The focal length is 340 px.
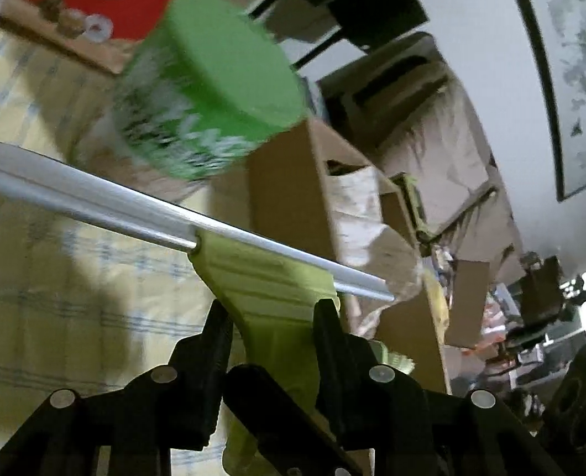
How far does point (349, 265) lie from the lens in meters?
0.383

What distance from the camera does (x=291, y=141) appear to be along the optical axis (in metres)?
0.328

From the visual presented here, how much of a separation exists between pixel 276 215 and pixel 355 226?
123 millimetres

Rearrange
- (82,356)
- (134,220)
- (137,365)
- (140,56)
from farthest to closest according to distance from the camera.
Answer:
1. (137,365)
2. (82,356)
3. (140,56)
4. (134,220)

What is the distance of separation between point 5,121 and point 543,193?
2375 millimetres

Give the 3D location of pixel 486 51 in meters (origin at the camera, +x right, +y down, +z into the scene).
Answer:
(0.716, -0.660, 0.960)

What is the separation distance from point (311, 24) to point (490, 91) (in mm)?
769

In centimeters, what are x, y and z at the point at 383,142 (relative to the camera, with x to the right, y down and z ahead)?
(27.3, -28.1, 97.0)

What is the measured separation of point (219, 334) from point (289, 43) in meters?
1.061

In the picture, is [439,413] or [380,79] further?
[380,79]

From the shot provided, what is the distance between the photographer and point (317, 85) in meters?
1.087

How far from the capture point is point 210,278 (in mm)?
113

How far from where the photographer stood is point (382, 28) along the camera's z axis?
73.8cm

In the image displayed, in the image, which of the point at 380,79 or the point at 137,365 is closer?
the point at 137,365

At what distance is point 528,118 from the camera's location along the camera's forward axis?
1.226 m

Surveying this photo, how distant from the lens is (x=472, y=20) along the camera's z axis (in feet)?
2.809

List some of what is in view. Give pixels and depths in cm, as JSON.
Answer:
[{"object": "green-lidded tub", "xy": [213, 88], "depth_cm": 12.1}, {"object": "lime-green squeegee", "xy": [268, 309], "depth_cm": 12.1}, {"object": "silver metal blade bar", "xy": [80, 185], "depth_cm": 9.4}]

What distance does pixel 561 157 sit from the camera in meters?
1.446
